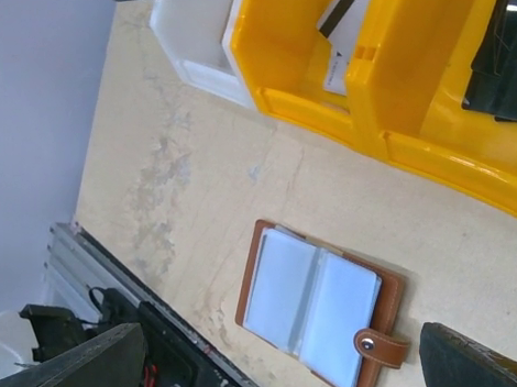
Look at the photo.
Should the hand be moved left or right to match up with the card holder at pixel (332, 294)?
Answer: right
What's the distance from my viewpoint to the card holder? Report lengths in millimeters. Leave out the unit.
Answer: 372
